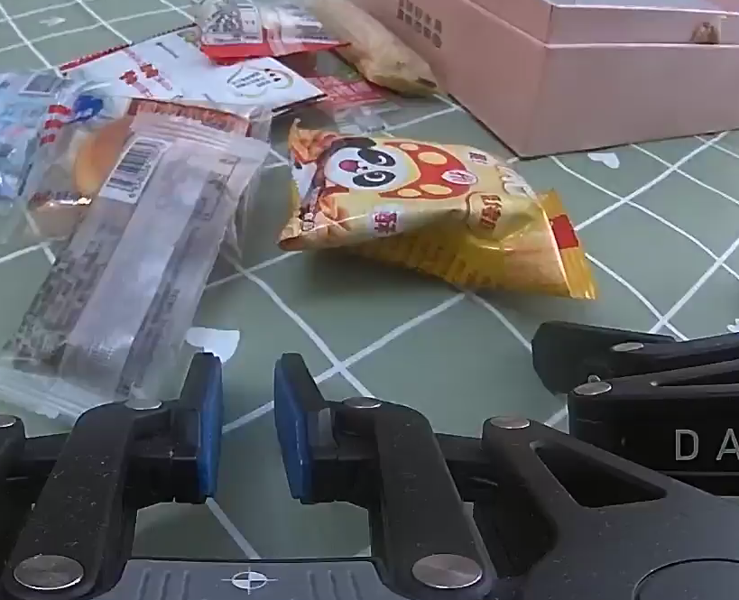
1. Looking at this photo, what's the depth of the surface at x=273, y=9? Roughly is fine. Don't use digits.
Thirty centimetres
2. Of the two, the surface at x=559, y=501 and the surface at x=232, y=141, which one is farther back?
The surface at x=232, y=141
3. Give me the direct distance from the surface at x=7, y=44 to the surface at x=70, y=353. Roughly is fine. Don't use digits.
Twenty-seven centimetres
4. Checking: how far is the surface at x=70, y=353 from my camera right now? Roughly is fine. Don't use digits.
Sixteen centimetres
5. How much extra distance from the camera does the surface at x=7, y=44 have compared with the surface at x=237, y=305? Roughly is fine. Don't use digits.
Fourteen centimetres
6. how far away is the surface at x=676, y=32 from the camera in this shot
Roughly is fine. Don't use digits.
Twenty-eight centimetres
